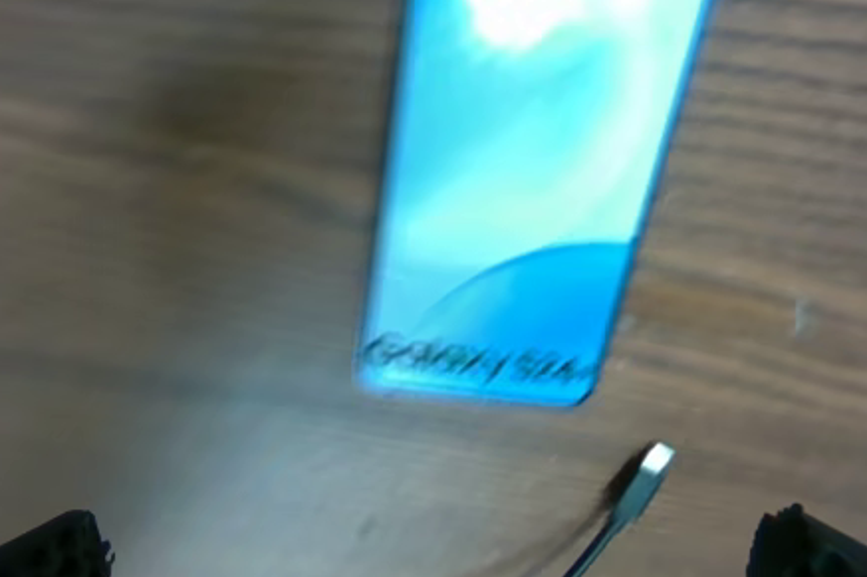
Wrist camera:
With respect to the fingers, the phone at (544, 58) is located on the right.
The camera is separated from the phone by 6 inches.
